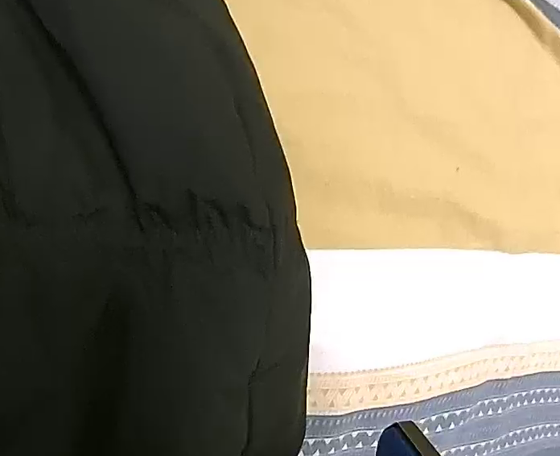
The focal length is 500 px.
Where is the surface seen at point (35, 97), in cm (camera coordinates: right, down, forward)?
(-10.8, -6.3, 20.3)

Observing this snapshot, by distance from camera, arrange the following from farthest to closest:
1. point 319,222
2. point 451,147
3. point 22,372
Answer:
point 451,147 → point 319,222 → point 22,372

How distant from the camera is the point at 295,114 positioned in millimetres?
324

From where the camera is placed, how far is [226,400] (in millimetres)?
216

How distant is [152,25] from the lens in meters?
0.216

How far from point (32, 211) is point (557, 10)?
1.803 feet

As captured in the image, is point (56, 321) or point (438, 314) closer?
point (56, 321)

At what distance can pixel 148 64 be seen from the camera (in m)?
0.213

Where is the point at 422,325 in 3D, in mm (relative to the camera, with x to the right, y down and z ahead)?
(79, 50, 259)

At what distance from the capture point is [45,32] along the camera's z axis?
0.662 ft

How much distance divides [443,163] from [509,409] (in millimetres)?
180

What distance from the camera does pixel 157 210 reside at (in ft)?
0.723

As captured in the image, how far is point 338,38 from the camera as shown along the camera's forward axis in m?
0.340

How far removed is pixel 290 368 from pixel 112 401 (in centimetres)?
8.7

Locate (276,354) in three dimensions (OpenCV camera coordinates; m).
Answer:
(-0.001, 0.060, 0.231)

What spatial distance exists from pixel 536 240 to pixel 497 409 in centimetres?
16.3

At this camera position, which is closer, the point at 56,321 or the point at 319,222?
the point at 56,321

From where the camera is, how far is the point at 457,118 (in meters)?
0.373

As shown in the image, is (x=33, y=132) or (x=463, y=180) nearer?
(x=33, y=132)

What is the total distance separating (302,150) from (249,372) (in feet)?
0.517

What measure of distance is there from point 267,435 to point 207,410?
0.120 ft

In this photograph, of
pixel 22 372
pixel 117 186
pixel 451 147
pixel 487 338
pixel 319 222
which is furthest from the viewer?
pixel 451 147

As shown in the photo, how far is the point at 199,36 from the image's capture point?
22.6cm
